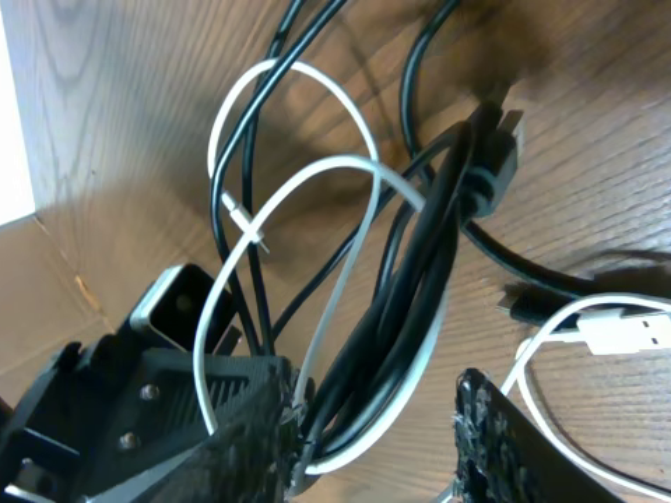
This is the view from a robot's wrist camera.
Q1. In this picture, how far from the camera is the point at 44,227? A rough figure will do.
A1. 85 centimetres

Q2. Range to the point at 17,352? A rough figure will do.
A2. 78 centimetres

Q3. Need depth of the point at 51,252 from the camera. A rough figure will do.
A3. 85 centimetres

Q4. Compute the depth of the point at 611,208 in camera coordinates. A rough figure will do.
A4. 13 centimetres

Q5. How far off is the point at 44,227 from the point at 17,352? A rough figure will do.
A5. 22 centimetres

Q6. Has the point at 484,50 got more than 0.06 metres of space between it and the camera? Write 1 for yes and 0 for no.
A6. 1

